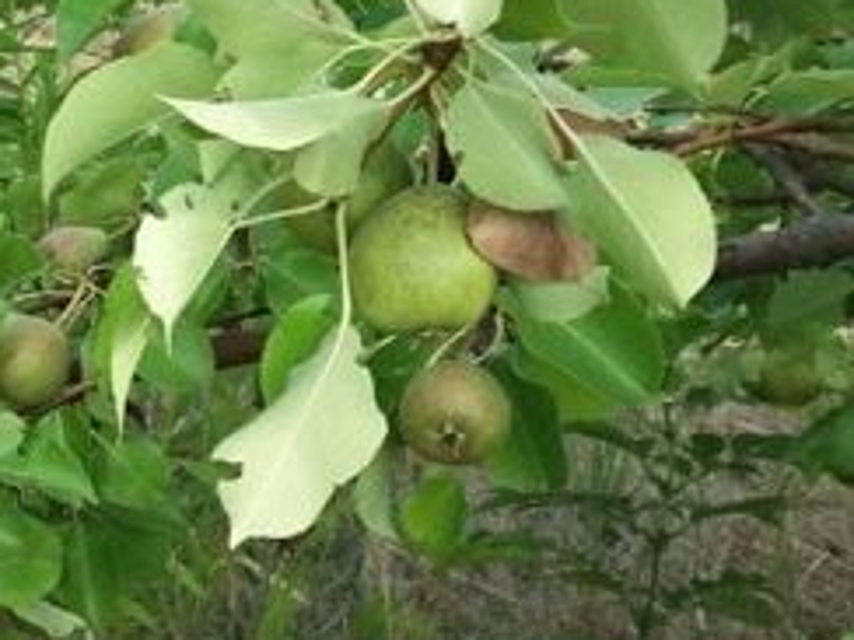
Q1. Before I go further, how long is the cluster of pears at pixel <439, 302>?
A1. 0.064 m

